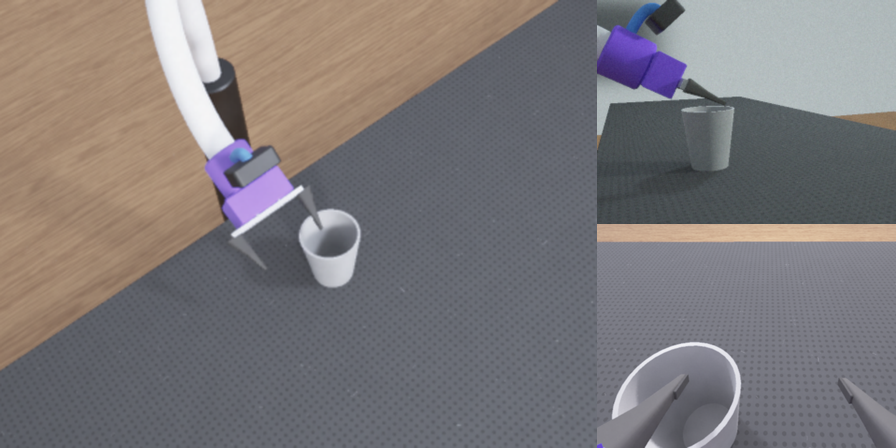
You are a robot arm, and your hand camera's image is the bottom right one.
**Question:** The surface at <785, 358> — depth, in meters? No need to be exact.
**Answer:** 0.25

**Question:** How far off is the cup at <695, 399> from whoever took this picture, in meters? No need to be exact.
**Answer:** 0.20

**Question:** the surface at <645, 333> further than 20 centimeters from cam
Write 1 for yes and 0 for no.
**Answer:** 1

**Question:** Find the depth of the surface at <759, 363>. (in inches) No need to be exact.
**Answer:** 10

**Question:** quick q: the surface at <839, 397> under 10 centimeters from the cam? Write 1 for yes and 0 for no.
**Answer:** 0

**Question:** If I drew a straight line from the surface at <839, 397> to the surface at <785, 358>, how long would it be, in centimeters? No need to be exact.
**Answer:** 8

